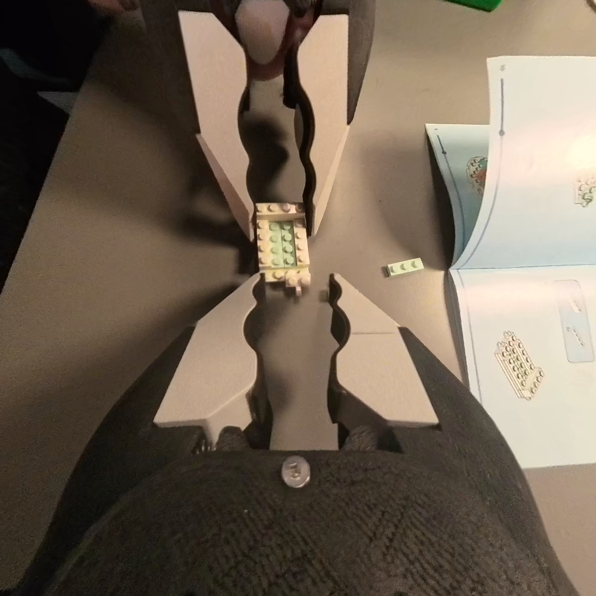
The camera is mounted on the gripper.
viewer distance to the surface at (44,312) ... 15.5 cm.
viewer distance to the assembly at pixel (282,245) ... 16.3 cm.
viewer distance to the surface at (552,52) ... 21.9 cm.
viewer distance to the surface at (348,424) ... 7.5 cm.
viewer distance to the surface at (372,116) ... 19.7 cm.
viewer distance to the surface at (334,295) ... 12.8 cm.
